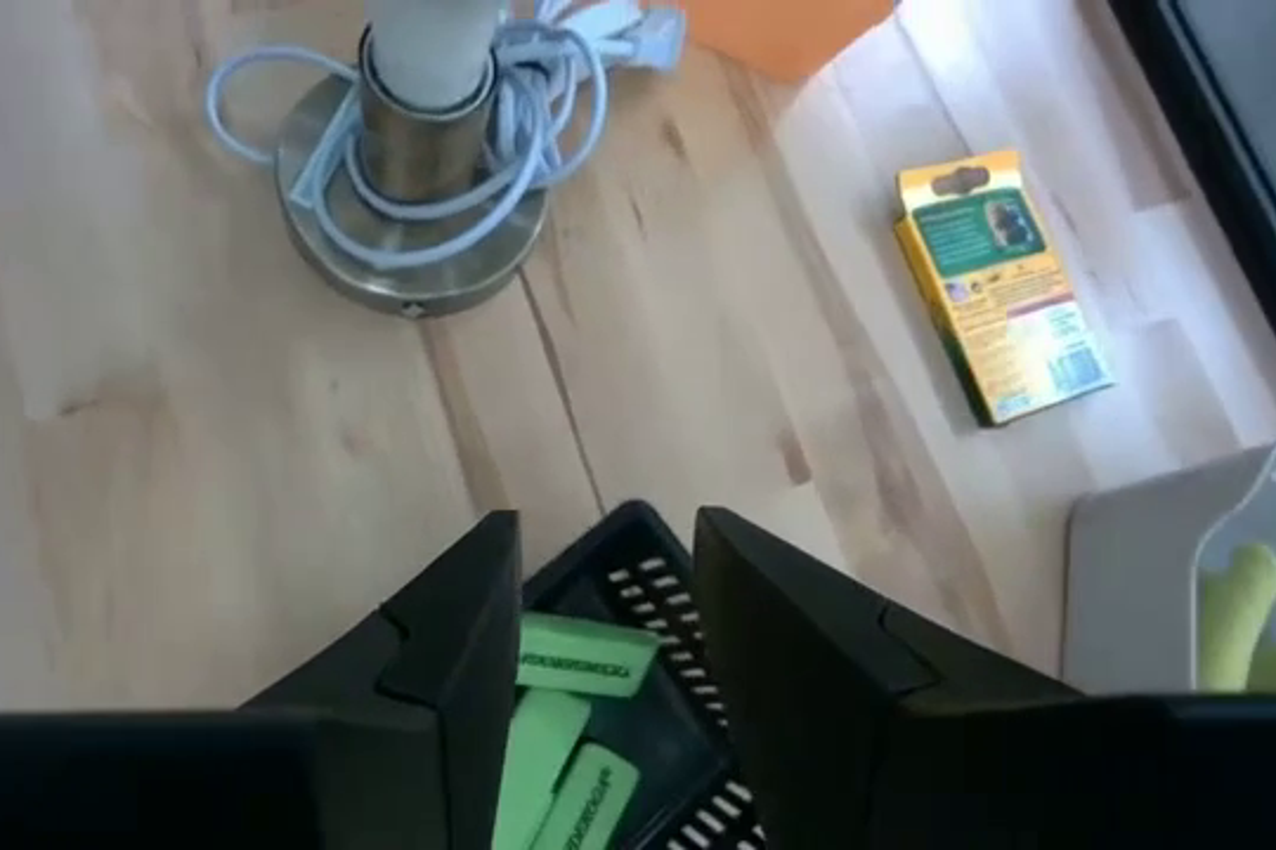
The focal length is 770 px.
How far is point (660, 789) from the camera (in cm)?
25.9
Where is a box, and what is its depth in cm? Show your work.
Location: (991, 275)
Opposite edges: (944, 165), (1046, 406)
Size in the image = √((1046 − 944)² + (406 − 165)²) = 262 px
Actual size ≈ 11.4 cm
Depth = focal length × actual size ÷ size in the image = 770 × 11.4 ÷ 262 = 33.5 cm
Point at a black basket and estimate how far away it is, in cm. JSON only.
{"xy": [617, 577], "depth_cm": 26.0}
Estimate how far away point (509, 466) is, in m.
0.279
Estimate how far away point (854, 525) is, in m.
0.303
